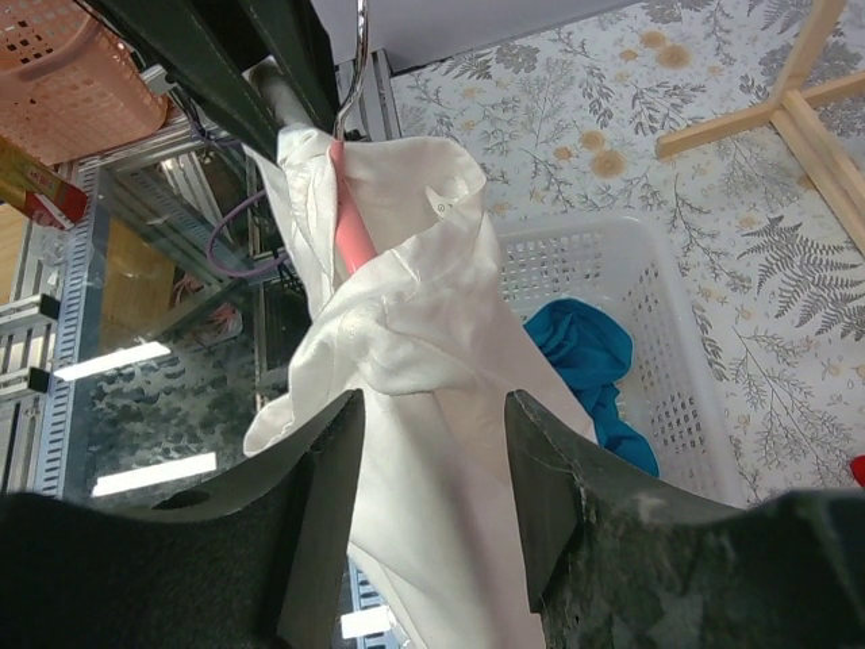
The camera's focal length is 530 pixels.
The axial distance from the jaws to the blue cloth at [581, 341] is 9.4 in.
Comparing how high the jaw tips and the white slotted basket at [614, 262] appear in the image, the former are lower.
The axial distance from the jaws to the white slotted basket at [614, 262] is 11.7 in.
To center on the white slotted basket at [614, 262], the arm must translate right.
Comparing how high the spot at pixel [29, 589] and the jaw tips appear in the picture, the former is lower.
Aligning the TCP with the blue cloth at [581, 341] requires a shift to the right.
